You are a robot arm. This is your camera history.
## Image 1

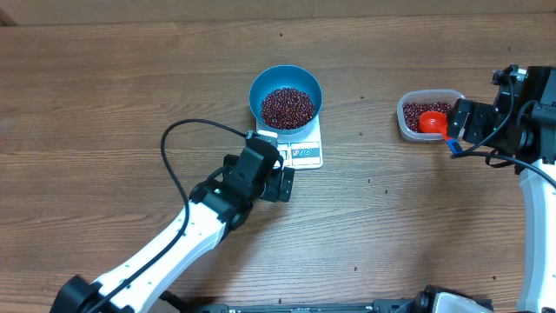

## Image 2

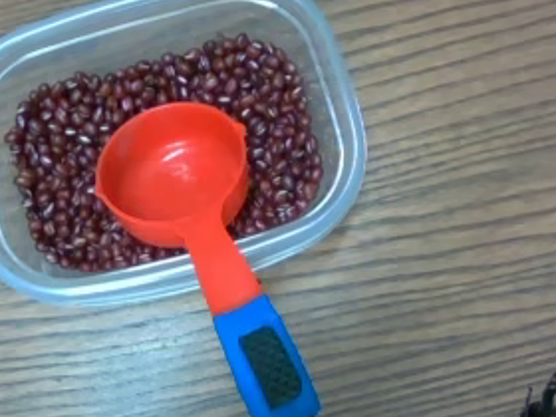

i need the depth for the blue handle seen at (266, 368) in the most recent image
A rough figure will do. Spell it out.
twenty-one centimetres

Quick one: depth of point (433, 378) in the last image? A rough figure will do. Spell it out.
thirty-one centimetres

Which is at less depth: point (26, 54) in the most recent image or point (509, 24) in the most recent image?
point (26, 54) in the most recent image

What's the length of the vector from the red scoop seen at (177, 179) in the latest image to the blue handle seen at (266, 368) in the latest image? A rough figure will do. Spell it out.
eleven centimetres

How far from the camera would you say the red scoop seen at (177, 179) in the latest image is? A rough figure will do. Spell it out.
twenty-nine centimetres

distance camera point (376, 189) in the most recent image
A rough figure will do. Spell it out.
thirty-two centimetres

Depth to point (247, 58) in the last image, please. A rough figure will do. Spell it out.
twenty-nine centimetres

